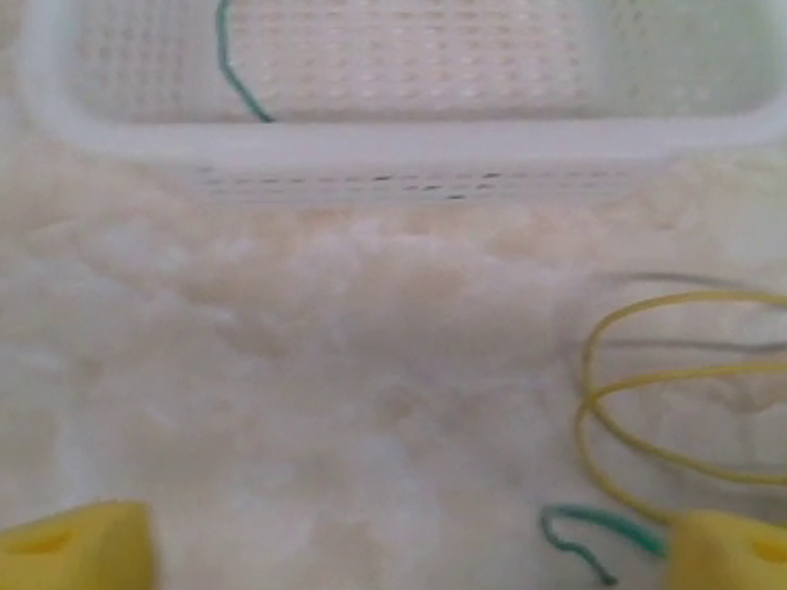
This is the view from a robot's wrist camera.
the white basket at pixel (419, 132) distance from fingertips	6.8 inches
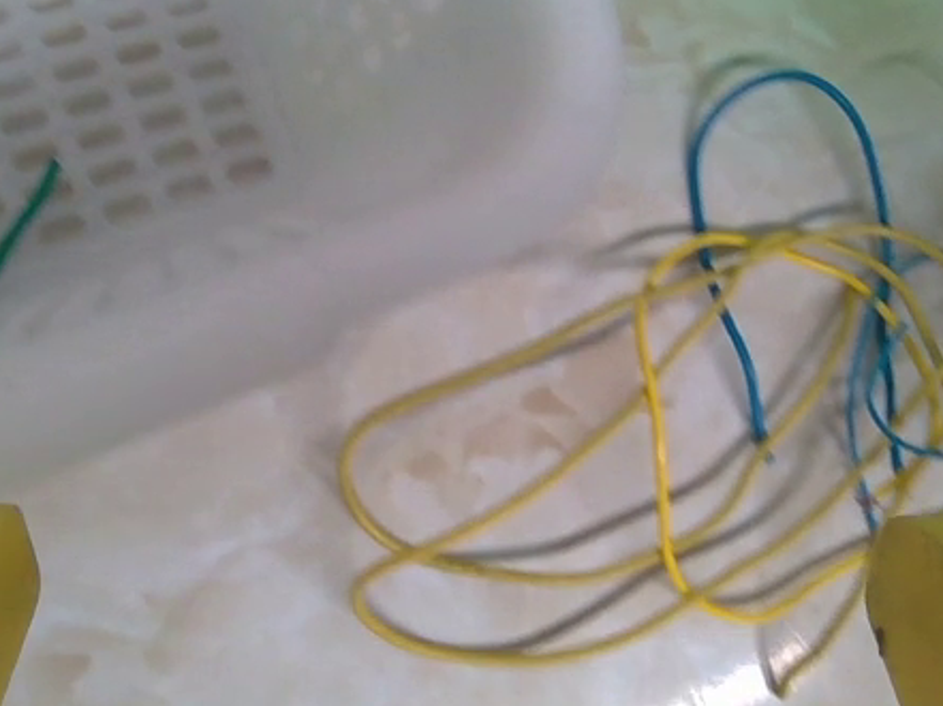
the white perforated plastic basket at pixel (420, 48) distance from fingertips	4.1 inches
